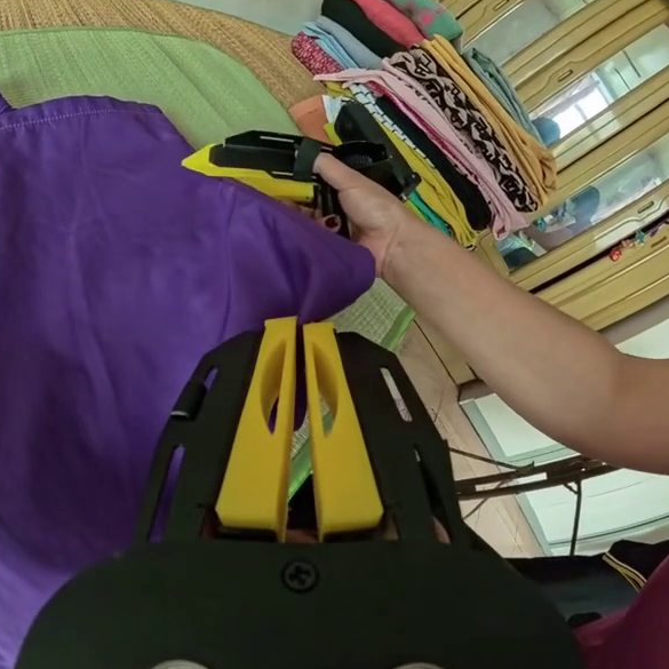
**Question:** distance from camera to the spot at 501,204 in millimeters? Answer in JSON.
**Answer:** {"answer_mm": 628}

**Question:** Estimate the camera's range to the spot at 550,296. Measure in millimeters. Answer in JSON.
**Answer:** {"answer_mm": 1839}

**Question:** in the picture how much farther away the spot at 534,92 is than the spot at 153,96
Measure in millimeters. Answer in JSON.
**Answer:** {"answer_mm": 804}

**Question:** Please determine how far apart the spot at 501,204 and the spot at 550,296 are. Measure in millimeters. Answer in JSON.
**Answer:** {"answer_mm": 1596}

